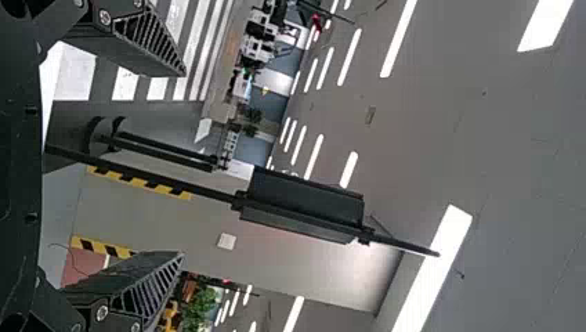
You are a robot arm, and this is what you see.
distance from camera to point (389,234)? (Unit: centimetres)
297.2 centimetres

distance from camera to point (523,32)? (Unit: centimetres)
209.5 centimetres

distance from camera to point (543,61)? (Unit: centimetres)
186.5 centimetres

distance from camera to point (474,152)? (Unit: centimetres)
220.9 centimetres

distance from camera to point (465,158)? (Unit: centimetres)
228.6 centimetres

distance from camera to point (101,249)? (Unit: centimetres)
229.3 centimetres

